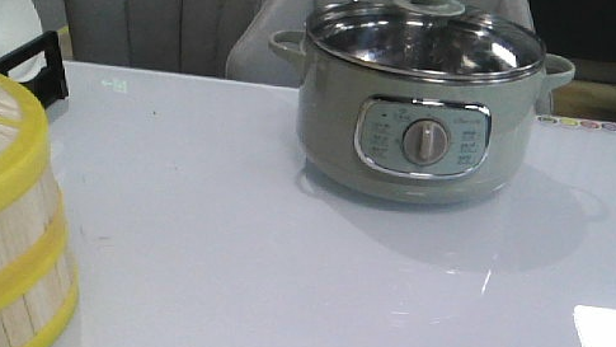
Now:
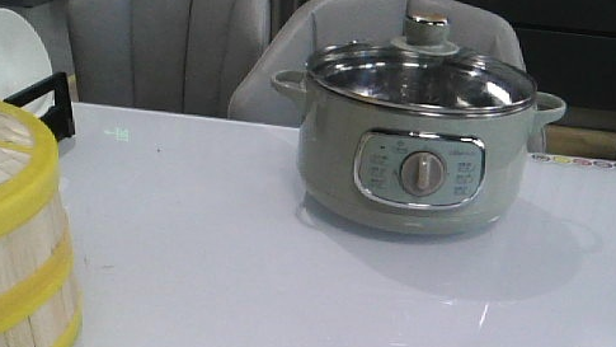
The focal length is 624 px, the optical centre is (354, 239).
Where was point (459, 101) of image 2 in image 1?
[464, 65]
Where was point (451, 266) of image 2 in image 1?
[453, 236]
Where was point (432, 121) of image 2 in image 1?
[436, 87]
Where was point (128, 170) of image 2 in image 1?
[124, 135]
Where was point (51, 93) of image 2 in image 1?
[42, 53]
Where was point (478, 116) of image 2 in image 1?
[483, 82]
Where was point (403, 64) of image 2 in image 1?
[406, 22]
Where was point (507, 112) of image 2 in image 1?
[514, 78]
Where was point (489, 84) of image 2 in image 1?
[496, 45]
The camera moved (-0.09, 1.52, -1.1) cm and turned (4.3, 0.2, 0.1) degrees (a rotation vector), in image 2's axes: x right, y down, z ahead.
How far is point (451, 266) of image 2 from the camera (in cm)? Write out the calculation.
In image 1: (453, 236)
Lens distortion: small
With the camera's turn undone = (453, 236) rotated by (-4.3, -0.2, -0.1) degrees = (451, 283)
Parallax in y = 283 - 266 = 17 px
Pixels from centre = 283 - 239 = 44 px
Depth = (focal length × move down - pixels from centre × move ahead) / parallax = (624 × 1.52 - 44 × (-1.1)) / 17 = (948.48 - (-48.4)) / 17 = 996.88 / 17 = 58.6 cm
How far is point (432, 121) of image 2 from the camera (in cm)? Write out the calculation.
In image 1: (436, 87)
Lens distortion: small
With the camera's turn undone = (436, 87) rotated by (-4.3, -0.2, -0.1) degrees = (432, 136)
Parallax in y = 136 - 121 = 15 px
Pixels from centre = 136 - 239 = -103 px
Depth = (focal length × move down - pixels from centre × move ahead) / parallax = (624 × 1.52 - (-103) × (-1.1)) / 15 = (948.48 - 113.3) / 15 = 835.18 / 15 = 55.7 cm
